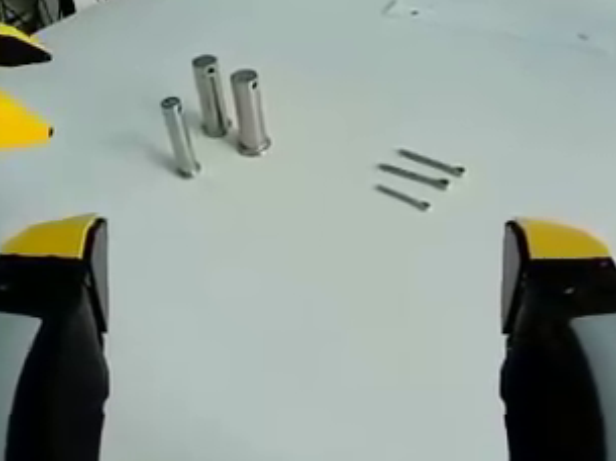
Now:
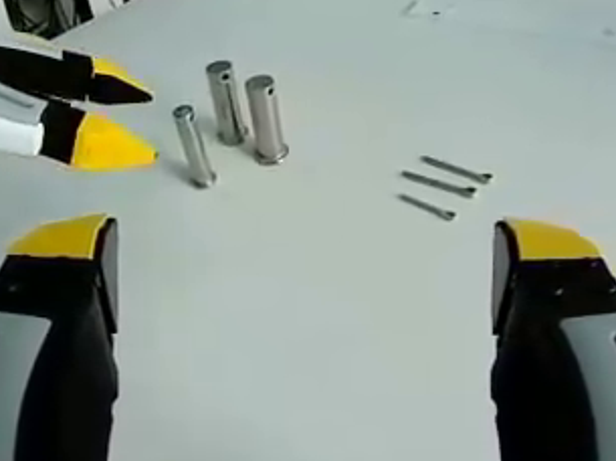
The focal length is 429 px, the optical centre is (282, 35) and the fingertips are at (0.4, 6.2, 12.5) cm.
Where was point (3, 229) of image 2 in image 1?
out of view
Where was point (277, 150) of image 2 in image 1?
[260, 142]
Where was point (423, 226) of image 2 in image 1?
[401, 218]
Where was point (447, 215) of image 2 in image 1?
[422, 205]
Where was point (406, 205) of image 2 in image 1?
[384, 196]
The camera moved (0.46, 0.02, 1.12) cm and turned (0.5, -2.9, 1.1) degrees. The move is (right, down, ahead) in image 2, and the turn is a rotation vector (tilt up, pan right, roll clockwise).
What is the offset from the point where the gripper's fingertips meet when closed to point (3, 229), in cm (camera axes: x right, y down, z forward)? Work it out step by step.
Match in image 1: out of view, so can't triangulate
Estimated depth ≈ 24.9 cm
Right of the camera ≈ -21.2 cm
Down from the camera ≈ 14.7 cm
From the fingertips = (right, down, depth) - fingertips = (-21.2, 14.7, 24.9) - (0.4, 6.2, 12.5) = (-21.6, 8.5, 12.4) cm
Between the fingers? no
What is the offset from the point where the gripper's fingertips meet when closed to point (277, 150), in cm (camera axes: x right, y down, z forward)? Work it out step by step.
Match in image 1: (260, 142)
Lens distortion: small
Corrected for the turn = (260, 142) rotated by (-0.5, 2.9, -1.1) degrees = (284, 146)
Disparity in x = 284 - 277 = 7 px, too small to triangulate
Estimated depth ≈ 30.4 cm
Right of the camera ≈ -0.4 cm
Down from the camera ≈ 8.4 cm
From the fingertips = (right, down, depth) - fingertips = (-0.4, 8.4, 30.4) - (0.4, 6.2, 12.5) = (-0.8, 2.2, 17.9) cm
Between the fingers? no
